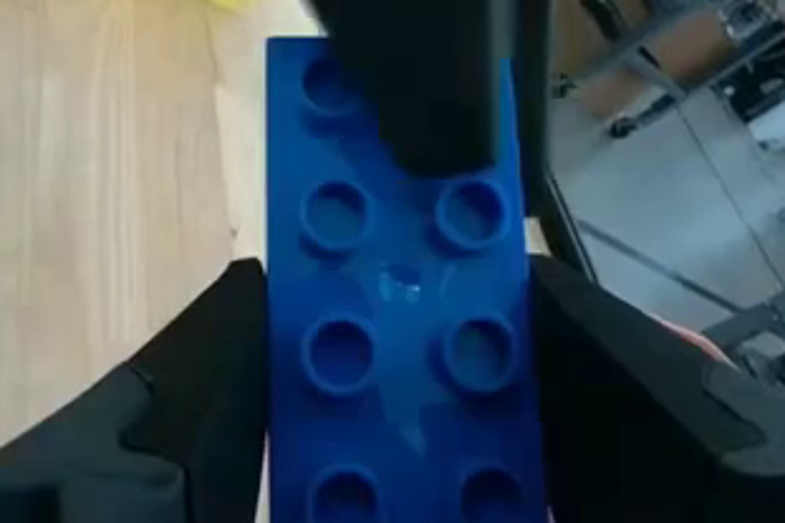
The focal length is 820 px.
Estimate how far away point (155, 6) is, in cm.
41.6
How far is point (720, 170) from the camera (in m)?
4.197
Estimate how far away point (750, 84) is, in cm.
460.3
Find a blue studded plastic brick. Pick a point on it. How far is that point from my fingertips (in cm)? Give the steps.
Where the fingertips would meet: pixel (380, 294), depth ≈ 10.9 cm
Blue studded plastic brick: pixel (407, 476), depth ≈ 8.7 cm
Forward = object depth − fingertip depth = 8.7 − 10.9 = -2.2 cm
Right of the fingertips ≈ 0.1 cm
Down from the fingertips ≈ 1.6 cm
Distance = √(forward² + right² + down²) = √((-2.2)² + 0.1² + 1.6²) = 2.7 cm
